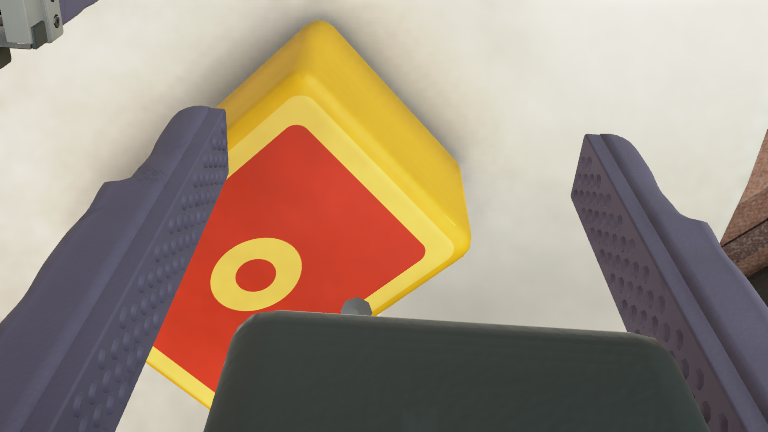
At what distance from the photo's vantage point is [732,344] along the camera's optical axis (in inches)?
3.98

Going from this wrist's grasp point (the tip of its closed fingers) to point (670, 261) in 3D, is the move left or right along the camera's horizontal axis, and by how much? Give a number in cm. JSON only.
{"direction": "right", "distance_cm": 4.3}

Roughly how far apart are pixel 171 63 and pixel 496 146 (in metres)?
0.18

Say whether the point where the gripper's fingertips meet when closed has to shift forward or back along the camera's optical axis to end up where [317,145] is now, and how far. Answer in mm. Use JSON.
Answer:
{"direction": "forward", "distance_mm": 142}

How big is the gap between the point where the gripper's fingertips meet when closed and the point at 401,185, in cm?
15.3

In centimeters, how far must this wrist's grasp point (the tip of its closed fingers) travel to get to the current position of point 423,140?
20.7

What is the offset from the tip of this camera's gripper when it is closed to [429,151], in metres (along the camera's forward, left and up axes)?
(0.201, -0.019, 0.018)

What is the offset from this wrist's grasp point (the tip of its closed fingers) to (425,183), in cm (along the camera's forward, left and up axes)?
(16.3, -1.5, 0.0)

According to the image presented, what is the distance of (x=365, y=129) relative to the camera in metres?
0.31

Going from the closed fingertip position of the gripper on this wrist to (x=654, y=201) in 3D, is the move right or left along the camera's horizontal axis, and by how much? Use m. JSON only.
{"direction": "right", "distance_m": 0.047}

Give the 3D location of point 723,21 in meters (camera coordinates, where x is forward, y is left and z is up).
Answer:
(0.370, -0.174, 0.100)

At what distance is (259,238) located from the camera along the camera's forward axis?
0.34 m

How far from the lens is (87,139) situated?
0.41m

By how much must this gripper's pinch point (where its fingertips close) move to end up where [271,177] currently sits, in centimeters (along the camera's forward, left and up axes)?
(15.0, 5.4, 0.2)

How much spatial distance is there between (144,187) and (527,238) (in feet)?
1.11

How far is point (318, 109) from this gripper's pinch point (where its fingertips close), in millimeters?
141

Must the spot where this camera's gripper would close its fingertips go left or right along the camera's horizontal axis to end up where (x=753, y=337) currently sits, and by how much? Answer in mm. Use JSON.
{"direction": "right", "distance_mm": 48}

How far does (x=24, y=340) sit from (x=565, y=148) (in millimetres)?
353

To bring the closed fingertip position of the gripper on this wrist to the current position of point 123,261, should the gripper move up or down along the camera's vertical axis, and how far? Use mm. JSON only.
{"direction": "down", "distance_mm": 21}

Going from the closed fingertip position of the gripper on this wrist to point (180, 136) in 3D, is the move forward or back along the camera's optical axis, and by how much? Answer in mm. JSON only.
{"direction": "back", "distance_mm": 21}
